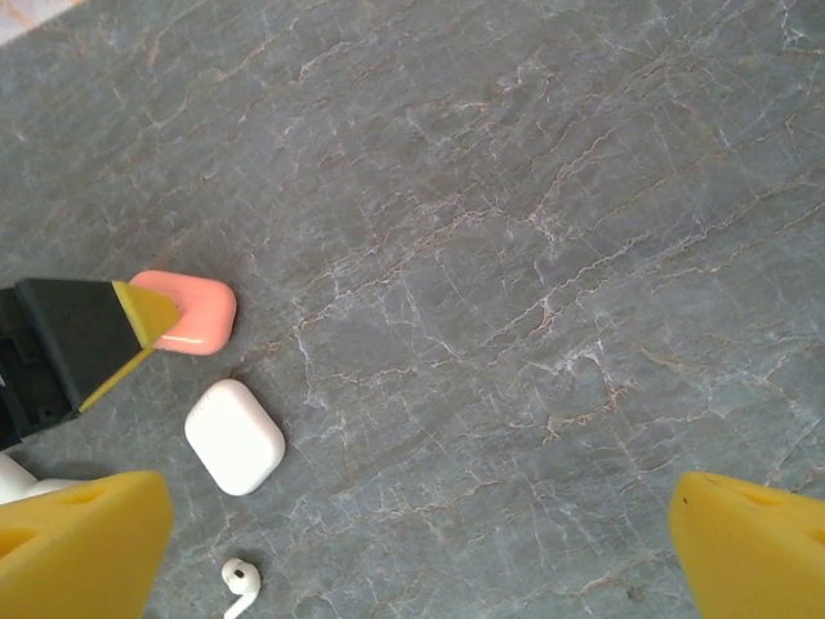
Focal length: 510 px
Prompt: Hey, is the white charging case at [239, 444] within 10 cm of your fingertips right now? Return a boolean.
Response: false

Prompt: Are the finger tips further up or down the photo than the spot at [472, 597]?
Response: up

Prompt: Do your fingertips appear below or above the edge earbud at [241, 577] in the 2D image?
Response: above

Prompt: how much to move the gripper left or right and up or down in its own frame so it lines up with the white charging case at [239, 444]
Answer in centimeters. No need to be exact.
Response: left: 10; down: 11

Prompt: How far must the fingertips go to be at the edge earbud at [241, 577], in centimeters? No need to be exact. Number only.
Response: 22

